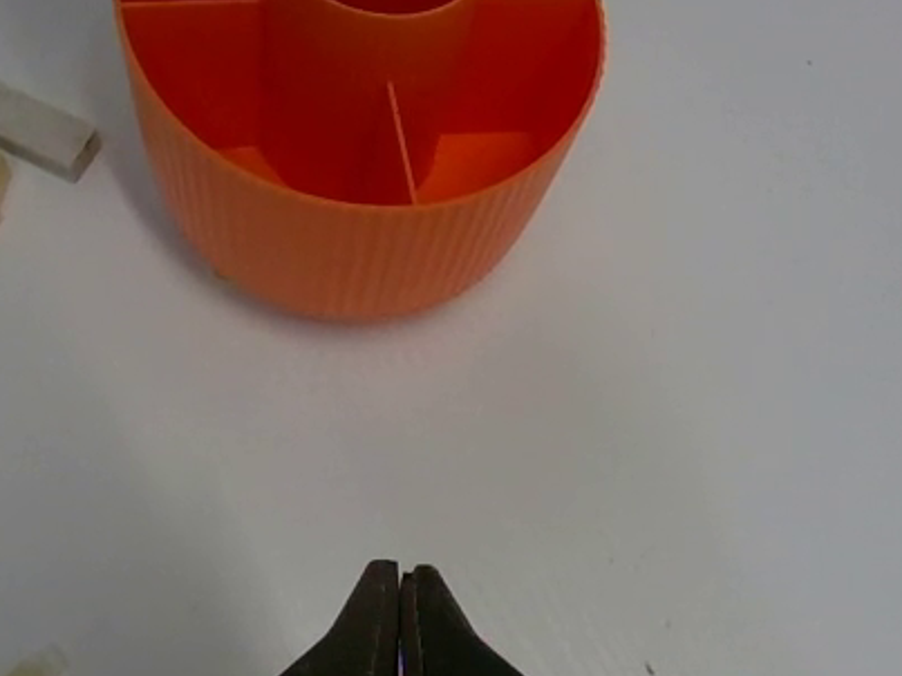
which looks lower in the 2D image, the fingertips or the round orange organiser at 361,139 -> the fingertips
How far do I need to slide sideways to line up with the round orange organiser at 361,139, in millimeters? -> left by 12
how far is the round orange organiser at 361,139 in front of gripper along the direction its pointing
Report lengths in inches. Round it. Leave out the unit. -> 7
